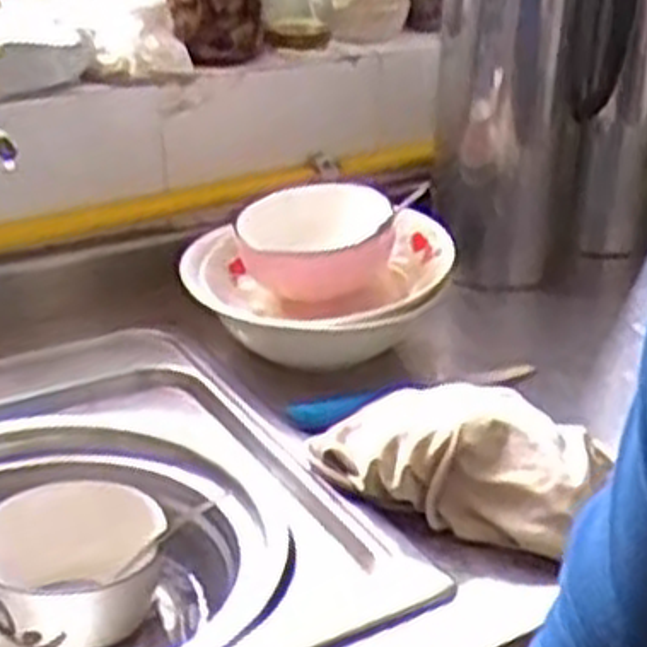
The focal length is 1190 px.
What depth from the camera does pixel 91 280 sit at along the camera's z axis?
0.99 metres

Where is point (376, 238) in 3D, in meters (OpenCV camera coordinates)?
(0.040, -0.063, 0.895)

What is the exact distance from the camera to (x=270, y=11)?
1075mm

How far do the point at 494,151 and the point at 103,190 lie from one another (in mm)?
333

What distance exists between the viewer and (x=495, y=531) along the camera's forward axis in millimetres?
707

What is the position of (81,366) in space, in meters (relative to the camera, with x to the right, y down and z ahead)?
(-0.178, 0.032, 0.913)

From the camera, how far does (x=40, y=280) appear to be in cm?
96.6

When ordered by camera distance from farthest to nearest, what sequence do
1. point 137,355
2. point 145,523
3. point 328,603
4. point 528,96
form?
1. point 528,96
2. point 137,355
3. point 145,523
4. point 328,603

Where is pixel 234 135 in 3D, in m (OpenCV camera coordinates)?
(-0.073, -0.157, 1.028)

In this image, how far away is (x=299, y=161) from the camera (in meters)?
1.07

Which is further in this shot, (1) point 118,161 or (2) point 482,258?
(2) point 482,258

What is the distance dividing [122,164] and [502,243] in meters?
0.34

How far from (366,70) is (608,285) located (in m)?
0.31

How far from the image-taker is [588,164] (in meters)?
1.07

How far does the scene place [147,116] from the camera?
3.177 ft

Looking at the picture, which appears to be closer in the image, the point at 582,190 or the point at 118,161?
the point at 118,161

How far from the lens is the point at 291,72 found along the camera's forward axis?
1069mm

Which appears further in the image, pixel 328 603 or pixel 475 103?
pixel 475 103

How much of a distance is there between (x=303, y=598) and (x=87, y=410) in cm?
25.7

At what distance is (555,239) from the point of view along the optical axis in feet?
3.53

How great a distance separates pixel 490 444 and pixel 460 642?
126 millimetres

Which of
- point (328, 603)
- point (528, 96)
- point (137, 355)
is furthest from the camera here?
point (528, 96)

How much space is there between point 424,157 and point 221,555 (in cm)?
50.8
